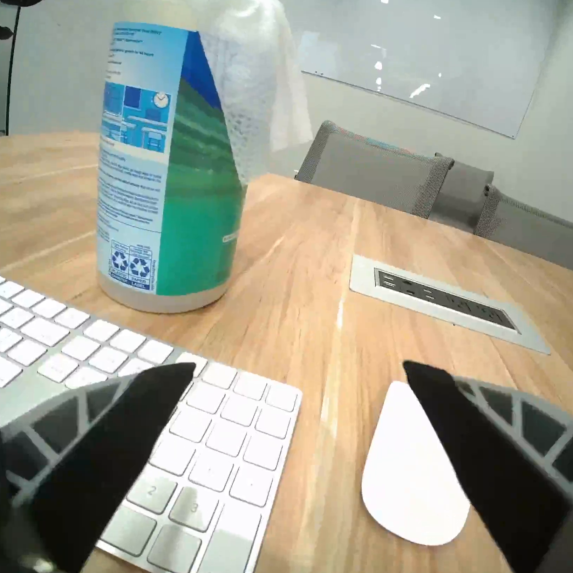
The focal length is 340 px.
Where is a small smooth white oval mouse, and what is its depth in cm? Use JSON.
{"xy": [414, 496], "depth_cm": 15.2}
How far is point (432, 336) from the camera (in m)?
0.325
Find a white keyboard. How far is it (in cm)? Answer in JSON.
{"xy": [230, 424], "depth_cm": 16.8}
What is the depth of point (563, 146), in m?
1.618
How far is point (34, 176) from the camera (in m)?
0.438
